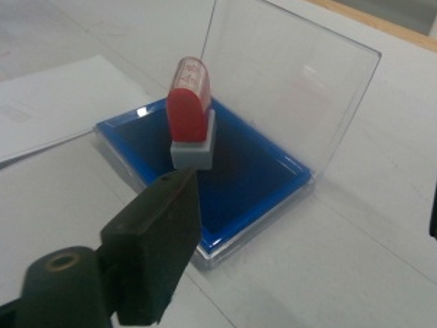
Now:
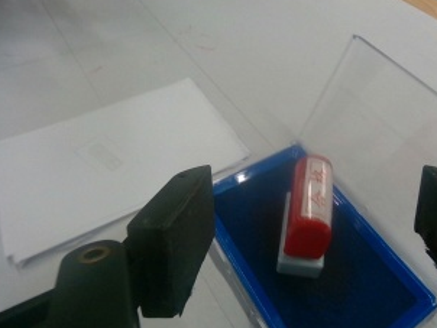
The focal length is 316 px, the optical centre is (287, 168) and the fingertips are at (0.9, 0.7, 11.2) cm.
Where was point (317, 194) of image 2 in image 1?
[188, 76]
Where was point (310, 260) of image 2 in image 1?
[197, 145]
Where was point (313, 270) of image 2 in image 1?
[203, 157]
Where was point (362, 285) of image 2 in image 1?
[249, 170]
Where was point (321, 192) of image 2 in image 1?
[192, 76]
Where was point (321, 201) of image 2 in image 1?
[192, 81]
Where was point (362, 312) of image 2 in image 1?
[249, 187]
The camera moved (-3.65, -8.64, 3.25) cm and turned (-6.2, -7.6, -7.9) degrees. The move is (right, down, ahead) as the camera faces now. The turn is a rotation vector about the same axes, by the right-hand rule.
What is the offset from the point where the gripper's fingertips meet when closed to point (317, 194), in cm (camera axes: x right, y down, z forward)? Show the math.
Same point in image 1: (188, 76)
Lens distortion: small
With the camera's turn undone = (188, 76) rotated by (6.2, 7.6, 7.9) degrees = (245, 31)
Shift in y = 31 - 194 = -163 px
Pixels from centre = 31 - 168 = -137 px
Depth = (focal length * move down - pixels from centre * move ahead) / shift = (316 * (-8.64) - (-137) * 3.25) / (-163) = (-2730.24 - (-445.25)) / (-163) = -2284.99 / (-163) = 14.0 cm
Right of the camera = (x - centre x) * depth / focal length = (317 - 287) * 14.0 / 316 = 1.3 cm
Down from the camera = (y - centre y) * depth / focal length = (194 - 168) * 14.0 / 316 = 1.2 cm
Offset = (right, down, depth) - fingertips = (1.3, 1.2, 14.0) - (0.9, 0.7, 11.2) = (0.4, 0.5, 2.8) cm
If I closed now, would that point be between the fingertips? no
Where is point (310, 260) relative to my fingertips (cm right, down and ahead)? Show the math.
Same point in image 1: (197, 145)
Lens distortion: small
With the camera's turn undone = (197, 145) rotated by (6.2, 7.6, 7.9) degrees = (246, 102)
Shift in y = 102 - 260 = -158 px
Pixels from centre = 102 - 168 = -66 px
Depth = (focal length * move down - pixels from centre * move ahead) / shift = (316 * (-8.64) - (-66) * 3.25) / (-158) = (-2730.24 - (-214.5)) / (-158) = -2515.74 / (-158) = 15.9 cm
Right of the camera = (x - centre x) * depth / focal length = (310 - 287) * 15.9 / 316 = 1.2 cm
Down from the camera = (y - centre y) * depth / focal length = (260 - 168) * 15.9 / 316 = 4.6 cm
Offset = (right, down, depth) - fingertips = (1.2, 4.6, 15.9) - (0.9, 0.7, 11.2) = (0.3, 3.9, 4.7) cm
If I closed now, would that point be between the fingertips? no
